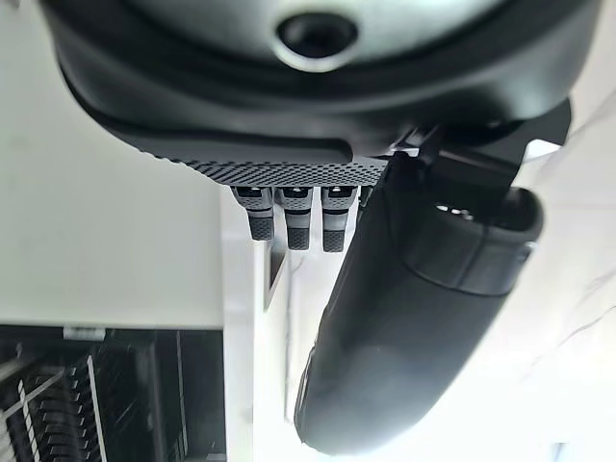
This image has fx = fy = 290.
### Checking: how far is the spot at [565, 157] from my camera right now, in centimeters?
64.0 centimeters

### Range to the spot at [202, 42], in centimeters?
4.7 centimeters

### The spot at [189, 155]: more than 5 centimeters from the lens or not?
Yes

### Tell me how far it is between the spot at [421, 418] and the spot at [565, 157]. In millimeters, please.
785 millimeters

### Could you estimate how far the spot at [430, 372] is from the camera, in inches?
3.1 inches

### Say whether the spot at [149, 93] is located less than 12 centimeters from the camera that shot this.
Yes

